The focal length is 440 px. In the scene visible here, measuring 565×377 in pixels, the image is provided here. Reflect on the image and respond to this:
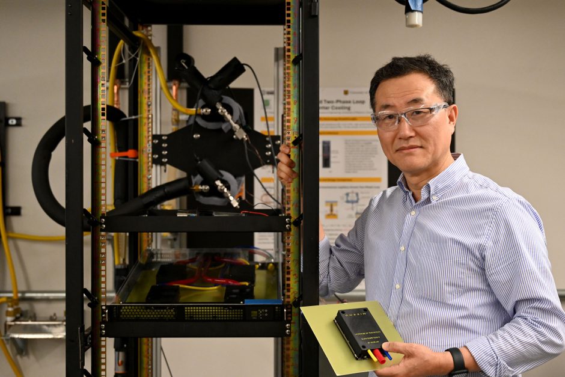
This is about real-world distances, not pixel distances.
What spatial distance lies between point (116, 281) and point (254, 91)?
129cm

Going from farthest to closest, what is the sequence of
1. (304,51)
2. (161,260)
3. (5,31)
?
(5,31) → (161,260) → (304,51)

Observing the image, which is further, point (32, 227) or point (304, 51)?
point (32, 227)

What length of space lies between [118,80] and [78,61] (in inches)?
53.3

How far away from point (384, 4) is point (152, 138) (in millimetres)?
1738

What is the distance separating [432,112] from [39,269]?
2.33 meters

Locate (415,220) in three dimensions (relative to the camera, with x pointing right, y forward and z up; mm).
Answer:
(360, 1198, -88)

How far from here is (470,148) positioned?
8.40 ft

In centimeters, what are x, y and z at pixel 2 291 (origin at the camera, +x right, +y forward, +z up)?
(-159, 250, -58)

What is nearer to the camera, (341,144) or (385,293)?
(385,293)

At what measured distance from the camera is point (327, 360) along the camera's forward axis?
2051 mm

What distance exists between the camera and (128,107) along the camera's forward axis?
1.55m

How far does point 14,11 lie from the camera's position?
244 cm

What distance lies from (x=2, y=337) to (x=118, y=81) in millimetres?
1539

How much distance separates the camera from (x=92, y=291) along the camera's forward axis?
1.14 metres

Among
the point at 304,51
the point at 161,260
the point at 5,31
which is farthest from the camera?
the point at 5,31

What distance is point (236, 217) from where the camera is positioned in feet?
3.68

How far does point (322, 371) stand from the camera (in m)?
2.14

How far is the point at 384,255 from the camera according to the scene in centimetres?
125

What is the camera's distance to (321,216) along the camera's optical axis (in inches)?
102

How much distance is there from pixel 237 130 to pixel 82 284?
609mm

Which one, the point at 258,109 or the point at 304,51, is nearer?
the point at 304,51

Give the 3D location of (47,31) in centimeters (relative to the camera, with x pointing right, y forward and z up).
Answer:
(-130, 245, 87)
